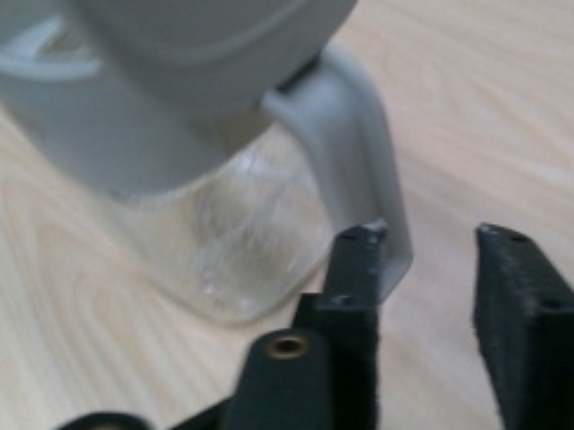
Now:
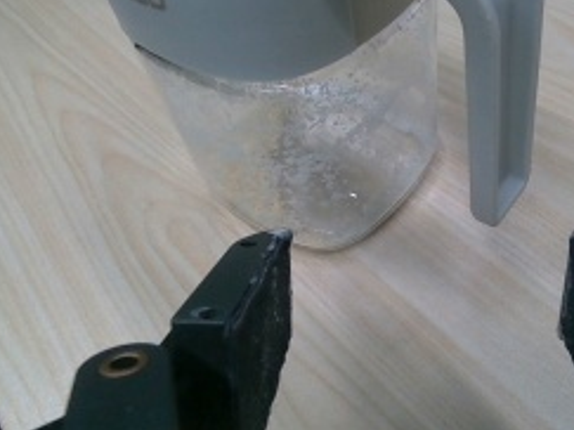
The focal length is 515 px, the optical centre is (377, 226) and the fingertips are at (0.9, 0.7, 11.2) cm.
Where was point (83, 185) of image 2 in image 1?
[19, 258]
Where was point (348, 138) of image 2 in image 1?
[257, 216]
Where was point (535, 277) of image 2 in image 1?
[431, 345]
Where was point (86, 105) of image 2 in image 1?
[28, 175]
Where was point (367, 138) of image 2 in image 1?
[277, 215]
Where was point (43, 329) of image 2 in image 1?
out of view
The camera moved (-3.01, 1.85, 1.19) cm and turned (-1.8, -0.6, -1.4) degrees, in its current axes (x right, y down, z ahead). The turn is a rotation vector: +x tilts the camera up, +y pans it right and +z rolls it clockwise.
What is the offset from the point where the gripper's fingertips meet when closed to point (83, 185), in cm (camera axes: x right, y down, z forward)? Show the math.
Same point in image 1: (19, 258)
Lens distortion: small
Without the rotation = (19, 258) rotated by (1.8, 0.6, 1.4) degrees = (27, 233)
Parallax in x = 27 - 83 = -56 px
Pixels from centre = 27 - 377 = -350 px
Depth = (focal length × move right - pixels from centre × move ahead) / parallax = (515 × (-3.01) - (-350) × 1.19) / (-56) = (-1550.15 - (-416.5)) / (-56) = -1133.65 / (-56) = 20.2 cm
Right of the camera = (x - centre x) × depth / focal length = (83 - 377) × 20.2 / 515 = -11.5 cm
Down from the camera = (y - centre y) × depth / focal length = (185 - 226) × 20.2 / 515 = -1.6 cm
Offset = (right, down, depth) - fingertips = (-11.5, -1.6, 20.2) - (0.9, 0.7, 11.2) = (-12.4, -2.3, 9.0) cm
Between the fingers? no
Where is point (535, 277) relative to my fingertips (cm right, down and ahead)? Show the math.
Same point in image 1: (431, 345)
Lens distortion: small
Without the rotation = (431, 345) rotated by (1.8, 0.6, 1.4) degrees = (433, 330)
Parallax in x = 433 - 535 = -102 px
Pixels from centre = 433 - 377 = 56 px
Depth = (focal length × move right - pixels from centre × move ahead) / parallax = (515 × (-3.01) - 56 × 1.19) / (-102) = (-1550.15 - 66.64) / (-102) = -1616.79 / (-102) = 15.9 cm
Right of the camera = (x - centre x) × depth / focal length = (535 - 377) × 15.9 / 515 = 4.9 cm
Down from the camera = (y - centre y) × depth / focal length = (277 - 226) × 15.9 / 515 = 1.6 cm
Offset = (right, down, depth) - fingertips = (4.9, 1.6, 15.9) - (0.9, 0.7, 11.2) = (4.0, 0.9, 4.7) cm
Between the fingers? no
